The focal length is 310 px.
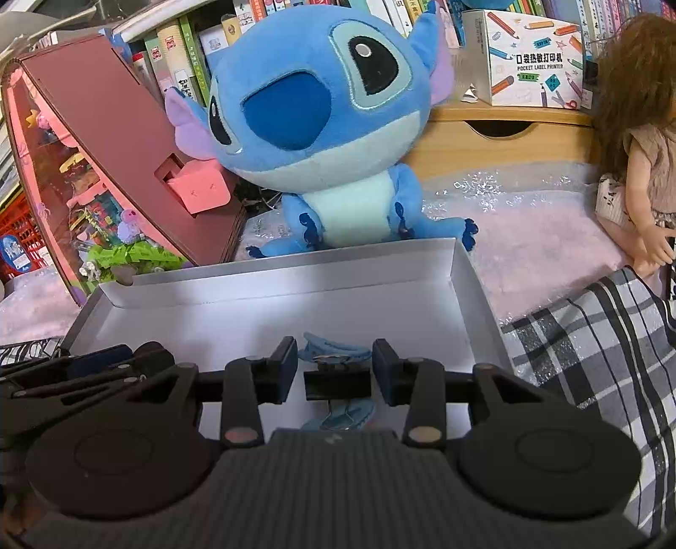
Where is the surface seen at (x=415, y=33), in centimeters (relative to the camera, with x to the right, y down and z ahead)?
(5.6, -16.3, 16.8)

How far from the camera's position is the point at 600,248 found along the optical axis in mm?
194

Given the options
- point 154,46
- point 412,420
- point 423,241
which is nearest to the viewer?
point 412,420

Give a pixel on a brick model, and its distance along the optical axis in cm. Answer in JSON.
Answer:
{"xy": [84, 178], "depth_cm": 17.7}

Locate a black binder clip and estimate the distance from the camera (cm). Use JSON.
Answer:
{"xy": [338, 382], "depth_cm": 14.4}

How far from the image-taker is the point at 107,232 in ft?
0.688

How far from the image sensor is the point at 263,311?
201 millimetres

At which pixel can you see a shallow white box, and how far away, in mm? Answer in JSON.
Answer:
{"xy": [270, 312], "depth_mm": 200}

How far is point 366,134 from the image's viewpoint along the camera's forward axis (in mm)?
151

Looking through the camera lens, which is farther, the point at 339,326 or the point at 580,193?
the point at 580,193

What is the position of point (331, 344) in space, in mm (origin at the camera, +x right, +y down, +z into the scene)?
(-2, 42, 171)

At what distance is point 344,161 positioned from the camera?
0.163 meters

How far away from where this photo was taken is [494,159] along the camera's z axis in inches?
9.91

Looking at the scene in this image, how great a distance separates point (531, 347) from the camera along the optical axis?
0.146 metres

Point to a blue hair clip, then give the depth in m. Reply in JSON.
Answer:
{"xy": [333, 351], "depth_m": 0.163}

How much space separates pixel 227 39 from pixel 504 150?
0.934 feet

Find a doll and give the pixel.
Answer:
(633,139)

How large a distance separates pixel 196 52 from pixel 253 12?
67 mm

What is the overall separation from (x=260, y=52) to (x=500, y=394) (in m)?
0.176

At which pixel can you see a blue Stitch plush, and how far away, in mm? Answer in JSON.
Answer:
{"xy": [320, 126], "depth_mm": 144}

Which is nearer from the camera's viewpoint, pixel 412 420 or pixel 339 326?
pixel 412 420

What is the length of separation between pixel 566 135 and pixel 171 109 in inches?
14.28

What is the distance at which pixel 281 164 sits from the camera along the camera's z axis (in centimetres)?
16.3
